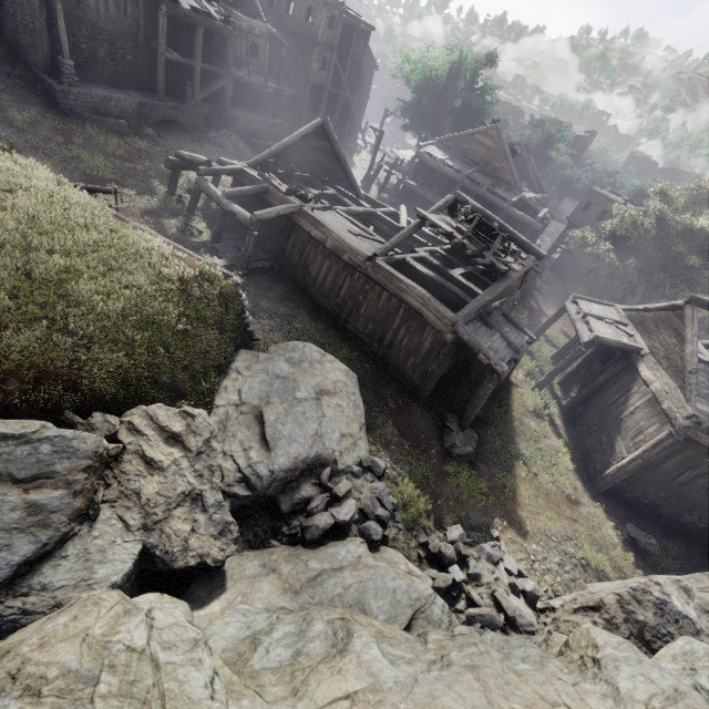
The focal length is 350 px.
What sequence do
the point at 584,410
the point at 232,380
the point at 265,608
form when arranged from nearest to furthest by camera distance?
the point at 265,608
the point at 232,380
the point at 584,410

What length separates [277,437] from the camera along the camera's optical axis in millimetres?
9750

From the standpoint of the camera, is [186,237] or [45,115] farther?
[45,115]

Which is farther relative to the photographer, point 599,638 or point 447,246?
point 447,246

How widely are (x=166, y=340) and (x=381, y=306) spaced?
28.3 feet

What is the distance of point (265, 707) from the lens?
486cm

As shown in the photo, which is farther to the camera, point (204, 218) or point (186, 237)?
point (204, 218)

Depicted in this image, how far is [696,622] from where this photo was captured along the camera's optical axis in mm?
9039

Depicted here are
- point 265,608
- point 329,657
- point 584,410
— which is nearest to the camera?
point 329,657

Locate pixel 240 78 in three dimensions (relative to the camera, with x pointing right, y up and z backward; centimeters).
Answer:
(-801, 1949, -2500)

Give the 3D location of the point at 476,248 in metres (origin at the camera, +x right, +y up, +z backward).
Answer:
(4.87, 4.21, -14.09)

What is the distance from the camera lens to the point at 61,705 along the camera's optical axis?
3.46 metres

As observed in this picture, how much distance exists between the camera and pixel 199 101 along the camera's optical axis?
26.1m

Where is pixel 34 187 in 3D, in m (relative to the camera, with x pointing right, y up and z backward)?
(-8.76, 4.57, -9.71)

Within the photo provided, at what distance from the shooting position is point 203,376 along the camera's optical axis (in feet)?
34.0

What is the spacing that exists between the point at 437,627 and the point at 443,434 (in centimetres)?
707

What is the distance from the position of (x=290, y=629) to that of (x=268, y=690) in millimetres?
937

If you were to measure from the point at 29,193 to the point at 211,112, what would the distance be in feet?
69.9

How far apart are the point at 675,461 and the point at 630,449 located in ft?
4.62

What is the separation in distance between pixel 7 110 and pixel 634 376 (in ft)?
106

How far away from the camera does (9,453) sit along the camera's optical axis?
18.9ft

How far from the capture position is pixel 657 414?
46.5 feet

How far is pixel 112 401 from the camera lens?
310 inches
